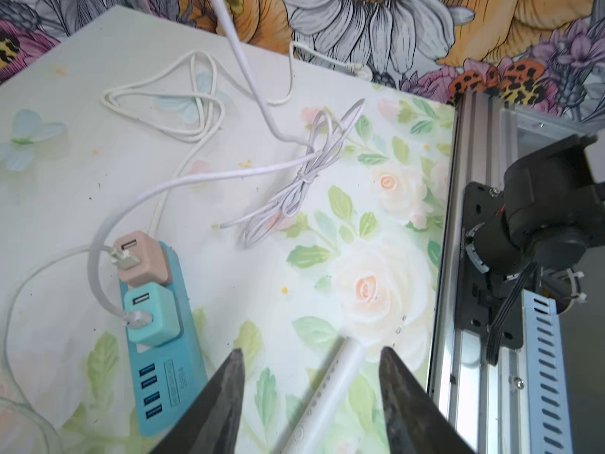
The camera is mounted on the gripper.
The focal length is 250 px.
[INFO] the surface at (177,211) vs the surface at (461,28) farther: surface at (461,28)
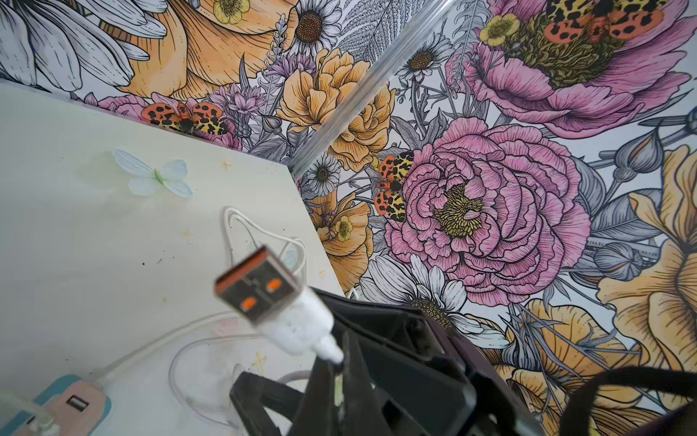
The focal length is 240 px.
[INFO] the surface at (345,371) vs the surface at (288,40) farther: surface at (288,40)
